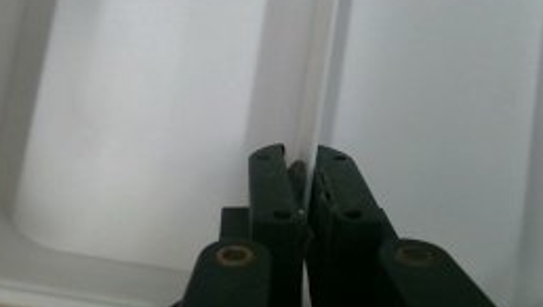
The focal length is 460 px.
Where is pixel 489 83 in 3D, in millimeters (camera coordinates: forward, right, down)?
(146, 68, -22)

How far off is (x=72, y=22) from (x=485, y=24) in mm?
125

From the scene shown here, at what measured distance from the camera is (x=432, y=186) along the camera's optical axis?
142mm

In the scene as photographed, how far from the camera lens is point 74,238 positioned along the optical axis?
117mm

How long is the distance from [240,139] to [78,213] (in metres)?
0.047

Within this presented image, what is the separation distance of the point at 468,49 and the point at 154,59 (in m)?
0.096

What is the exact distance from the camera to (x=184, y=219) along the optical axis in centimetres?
12.4

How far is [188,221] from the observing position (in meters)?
0.125

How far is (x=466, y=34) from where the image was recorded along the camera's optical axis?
0.478 ft

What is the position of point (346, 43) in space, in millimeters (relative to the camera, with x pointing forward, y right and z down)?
(140, 22, -33)

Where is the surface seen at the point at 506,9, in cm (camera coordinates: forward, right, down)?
(14.9, 7.5, -4.6)

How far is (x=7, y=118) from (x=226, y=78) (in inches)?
2.36

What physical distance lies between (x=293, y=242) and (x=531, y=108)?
110mm

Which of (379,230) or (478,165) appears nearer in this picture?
(379,230)

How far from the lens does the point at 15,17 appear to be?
0.118m

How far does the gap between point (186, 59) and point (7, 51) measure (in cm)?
4.7

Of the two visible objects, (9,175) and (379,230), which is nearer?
(379,230)

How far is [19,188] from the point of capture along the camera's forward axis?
0.378 ft

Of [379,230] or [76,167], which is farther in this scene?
[76,167]

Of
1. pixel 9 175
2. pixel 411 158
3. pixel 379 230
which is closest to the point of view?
pixel 379 230

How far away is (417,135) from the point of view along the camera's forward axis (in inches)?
5.52

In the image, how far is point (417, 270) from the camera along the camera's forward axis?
0.069 metres

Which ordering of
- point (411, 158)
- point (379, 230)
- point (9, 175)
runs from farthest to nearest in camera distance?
point (411, 158) > point (9, 175) > point (379, 230)
